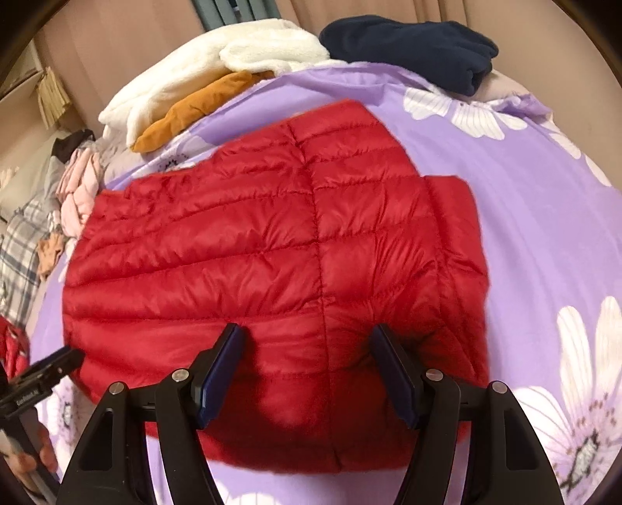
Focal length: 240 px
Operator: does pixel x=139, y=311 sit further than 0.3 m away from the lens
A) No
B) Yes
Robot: A
